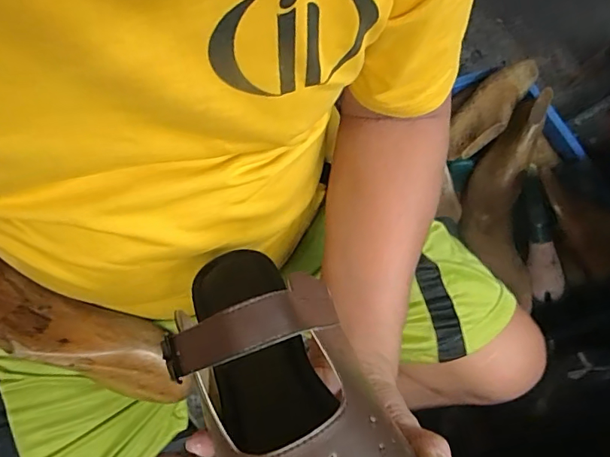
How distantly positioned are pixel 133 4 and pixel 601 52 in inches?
51.42

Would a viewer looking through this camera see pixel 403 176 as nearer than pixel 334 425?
No

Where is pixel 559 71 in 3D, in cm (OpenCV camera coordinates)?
(67.9, -41.7, 132.2)

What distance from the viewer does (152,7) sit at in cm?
21.1

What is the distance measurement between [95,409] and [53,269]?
183 millimetres

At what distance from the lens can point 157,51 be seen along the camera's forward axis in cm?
22.5

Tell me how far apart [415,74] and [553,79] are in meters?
1.20

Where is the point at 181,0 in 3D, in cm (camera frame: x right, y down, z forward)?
(-5.5, -10.1, 21.3)

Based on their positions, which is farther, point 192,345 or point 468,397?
point 468,397

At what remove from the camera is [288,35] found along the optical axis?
0.24m

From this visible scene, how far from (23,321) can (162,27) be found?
292mm

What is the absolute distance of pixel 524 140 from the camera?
2.736 ft

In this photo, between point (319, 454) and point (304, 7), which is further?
point (304, 7)

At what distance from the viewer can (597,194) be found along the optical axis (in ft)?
2.75

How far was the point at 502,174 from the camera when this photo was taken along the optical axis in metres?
0.85

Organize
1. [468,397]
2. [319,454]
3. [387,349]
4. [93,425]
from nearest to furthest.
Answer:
[319,454]
[387,349]
[93,425]
[468,397]

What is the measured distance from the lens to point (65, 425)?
0.43 meters

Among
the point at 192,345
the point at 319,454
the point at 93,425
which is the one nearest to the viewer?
the point at 319,454

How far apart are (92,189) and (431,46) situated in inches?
9.15

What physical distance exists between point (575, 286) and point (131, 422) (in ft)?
2.33

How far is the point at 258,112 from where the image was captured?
0.885ft

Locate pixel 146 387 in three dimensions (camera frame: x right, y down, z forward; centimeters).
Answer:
(-14.3, 14.3, 41.8)

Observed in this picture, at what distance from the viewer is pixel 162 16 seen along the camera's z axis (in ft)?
0.71
